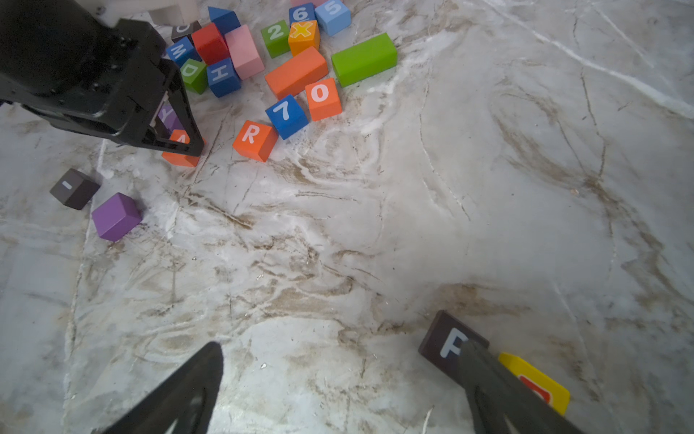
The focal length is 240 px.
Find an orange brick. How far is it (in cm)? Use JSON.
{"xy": [321, 92], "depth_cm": 22.8}
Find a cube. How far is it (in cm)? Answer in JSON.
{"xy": [73, 190], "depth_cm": 23.8}
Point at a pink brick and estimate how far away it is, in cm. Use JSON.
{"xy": [247, 60], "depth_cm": 26.0}
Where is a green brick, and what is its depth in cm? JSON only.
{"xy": [369, 58], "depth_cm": 23.3}
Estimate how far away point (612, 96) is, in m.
0.198
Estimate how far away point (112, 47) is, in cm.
14.9
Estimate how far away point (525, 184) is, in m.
0.185
